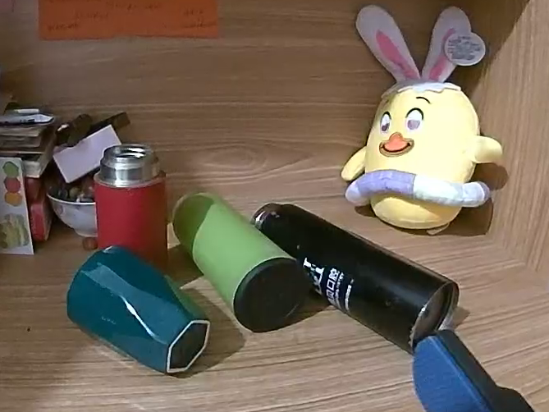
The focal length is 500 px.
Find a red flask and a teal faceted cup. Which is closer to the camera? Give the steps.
Red flask: pixel (130, 208), depth ~ 40.6 cm
Teal faceted cup: pixel (136, 310), depth ~ 33.3 cm
Compare the depths: 33.3 < 40.6
Closer to the camera: teal faceted cup
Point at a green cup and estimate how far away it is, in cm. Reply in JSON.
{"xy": [239, 265], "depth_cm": 38.9}
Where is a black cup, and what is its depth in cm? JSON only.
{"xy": [358, 277], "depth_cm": 38.1}
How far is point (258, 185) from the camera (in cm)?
65.8
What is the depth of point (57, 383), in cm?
32.9
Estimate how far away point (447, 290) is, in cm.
34.9
